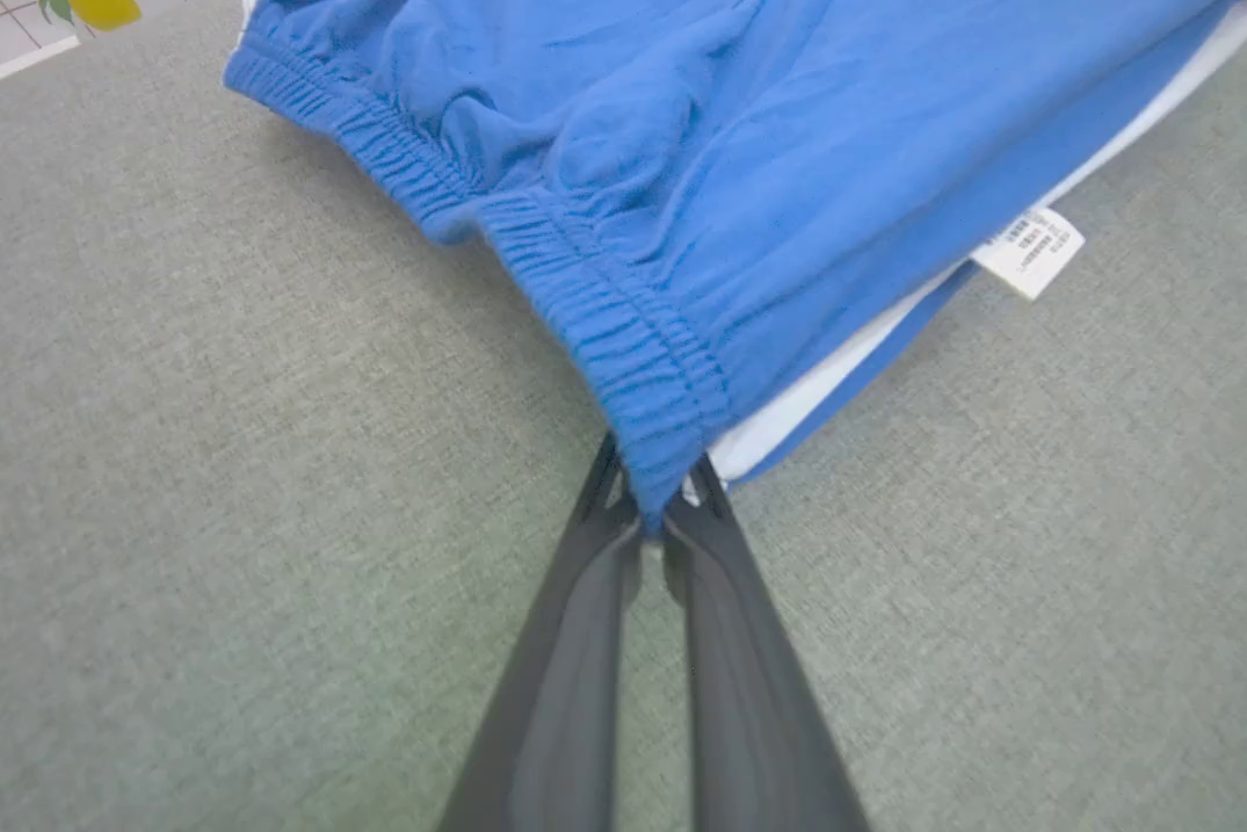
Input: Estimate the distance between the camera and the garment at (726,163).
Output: ~13 centimetres.
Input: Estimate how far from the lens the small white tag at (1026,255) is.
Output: ~13 centimetres.
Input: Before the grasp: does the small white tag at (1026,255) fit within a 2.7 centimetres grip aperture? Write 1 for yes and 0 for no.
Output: 1
